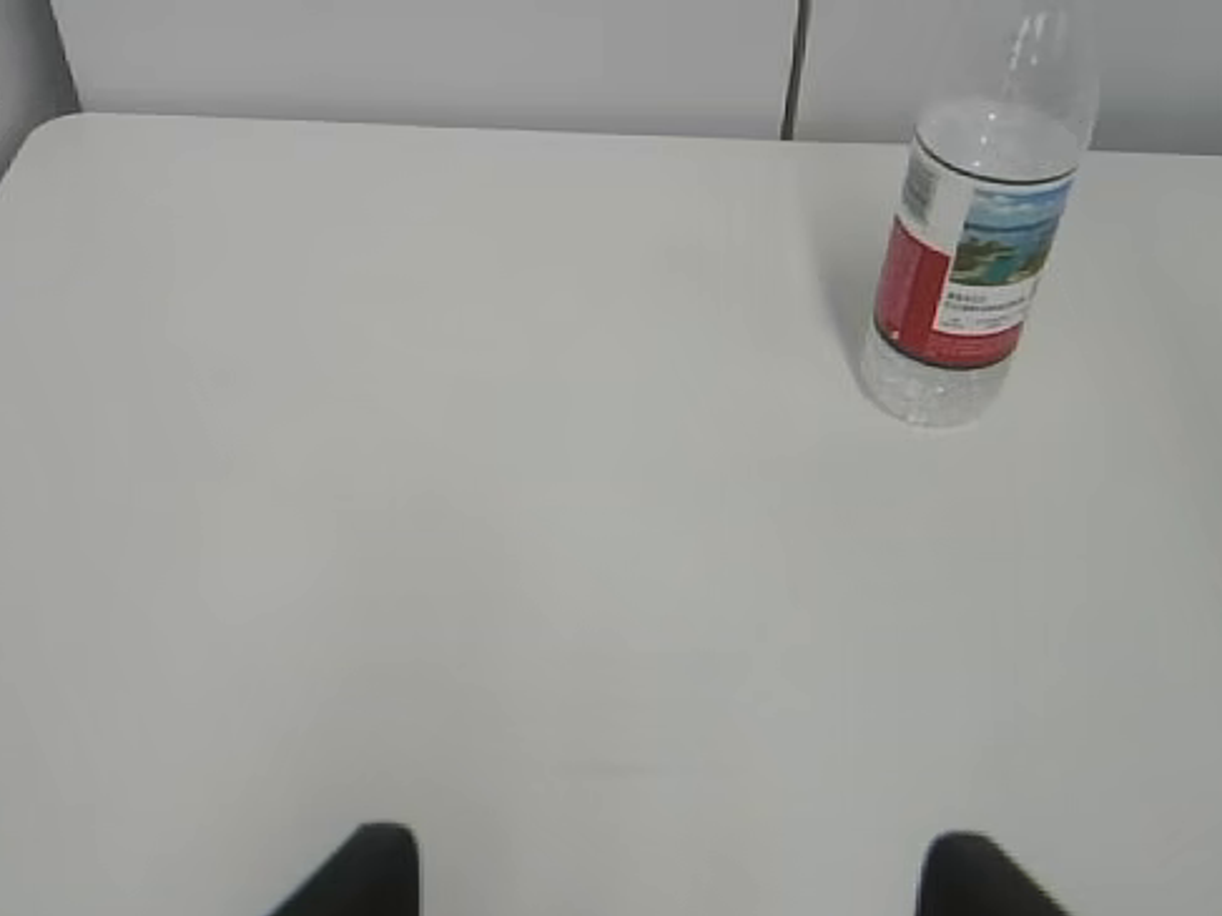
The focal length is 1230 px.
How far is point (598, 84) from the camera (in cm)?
71.5
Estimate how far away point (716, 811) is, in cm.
40.7
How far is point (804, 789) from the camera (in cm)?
41.4
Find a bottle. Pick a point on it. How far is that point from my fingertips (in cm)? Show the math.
Where the fingertips would meet: at (681, 886), depth ≈ 12.0 cm
Bottle: at (1012, 106), depth ≈ 43.8 cm
Forward = object depth - fingertip depth = 43.8 - 12.0 = 31.8 cm
Right of the fingertips ≈ 12.3 cm
Down from the fingertips ≈ -19.2 cm
Straight-line distance = √(forward² + right² + down²) = √(31.8² + 12.3² + (-19.2)²) = 39.1 cm
